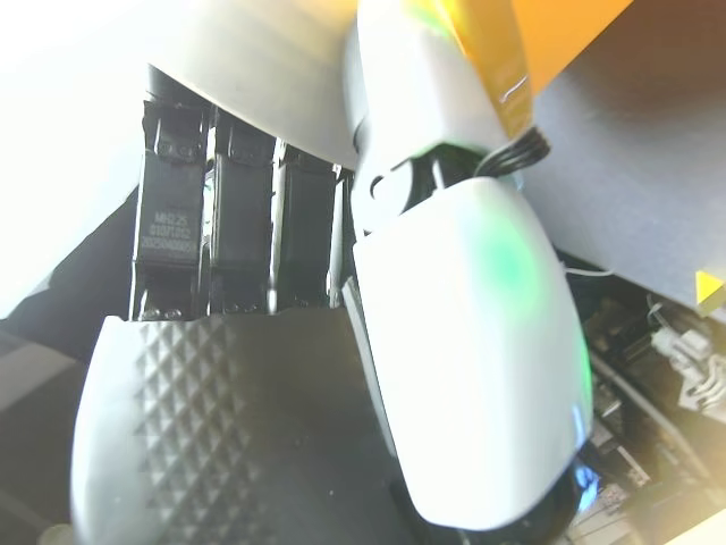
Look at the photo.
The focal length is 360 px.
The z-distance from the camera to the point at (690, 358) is 39.6 in.
